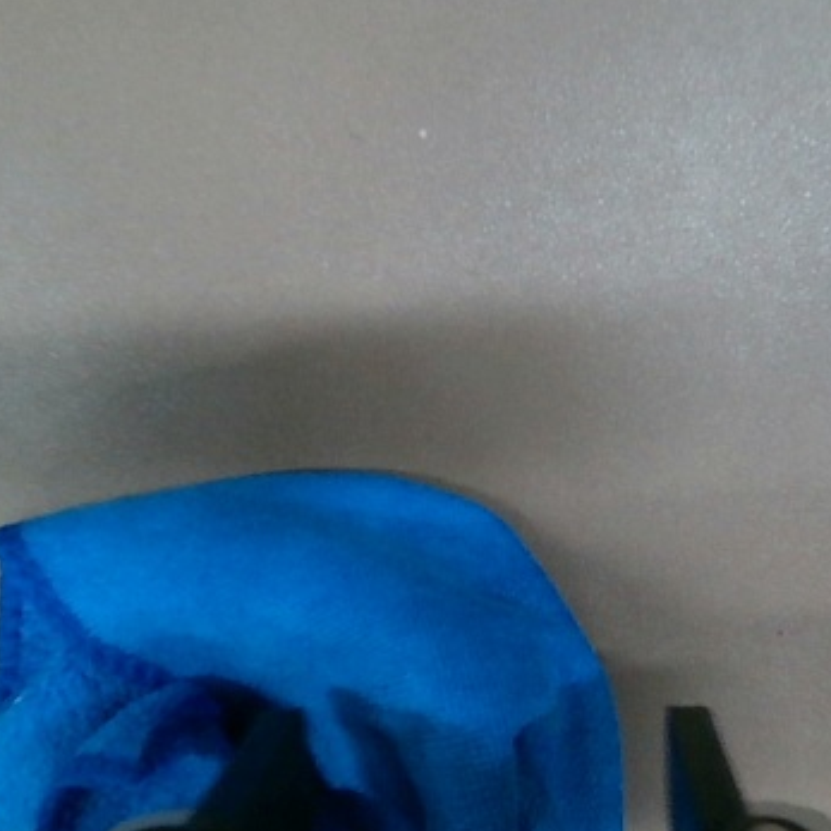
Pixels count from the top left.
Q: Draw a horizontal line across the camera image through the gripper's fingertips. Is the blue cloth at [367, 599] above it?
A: Yes
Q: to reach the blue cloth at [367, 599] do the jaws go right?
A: No
